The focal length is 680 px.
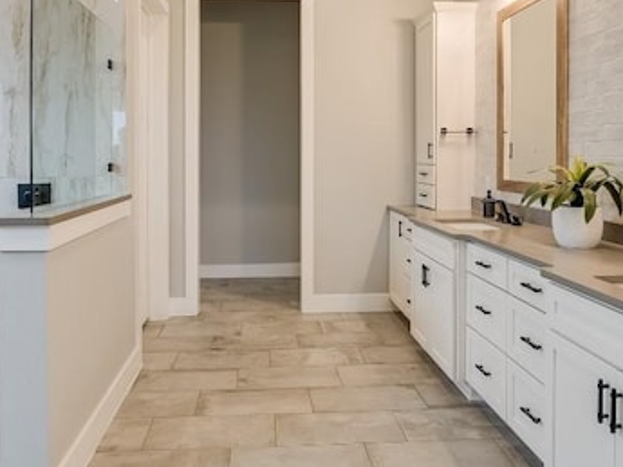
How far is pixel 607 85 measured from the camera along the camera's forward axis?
8.97ft

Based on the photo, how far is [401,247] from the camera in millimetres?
4808

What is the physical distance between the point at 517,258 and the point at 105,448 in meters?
1.87

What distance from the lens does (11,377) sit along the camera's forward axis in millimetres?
2403

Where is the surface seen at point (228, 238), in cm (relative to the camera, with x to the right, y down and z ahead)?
(-83, 4, 704)

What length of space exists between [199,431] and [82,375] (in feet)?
1.92

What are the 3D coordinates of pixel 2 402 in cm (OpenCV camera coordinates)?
(-102, 56, 242)

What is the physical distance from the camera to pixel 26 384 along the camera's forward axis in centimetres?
241

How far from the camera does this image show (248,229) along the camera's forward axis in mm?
7042

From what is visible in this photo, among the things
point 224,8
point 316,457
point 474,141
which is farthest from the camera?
point 224,8

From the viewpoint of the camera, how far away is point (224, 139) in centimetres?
698

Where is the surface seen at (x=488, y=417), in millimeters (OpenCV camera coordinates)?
(826, 850, 3162)

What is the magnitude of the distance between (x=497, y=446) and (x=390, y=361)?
1254mm

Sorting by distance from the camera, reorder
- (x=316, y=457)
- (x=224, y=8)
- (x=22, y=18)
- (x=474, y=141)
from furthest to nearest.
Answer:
(x=224, y=8)
(x=474, y=141)
(x=22, y=18)
(x=316, y=457)

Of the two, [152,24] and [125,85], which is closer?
[125,85]

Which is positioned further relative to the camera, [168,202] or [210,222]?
[210,222]

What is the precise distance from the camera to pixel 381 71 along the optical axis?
205 inches

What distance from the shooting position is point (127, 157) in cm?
379

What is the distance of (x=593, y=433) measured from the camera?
186 cm

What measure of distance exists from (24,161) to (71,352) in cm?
137

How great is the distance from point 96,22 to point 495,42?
2343 mm

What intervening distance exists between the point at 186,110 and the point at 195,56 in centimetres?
41

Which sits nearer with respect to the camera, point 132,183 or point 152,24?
point 132,183
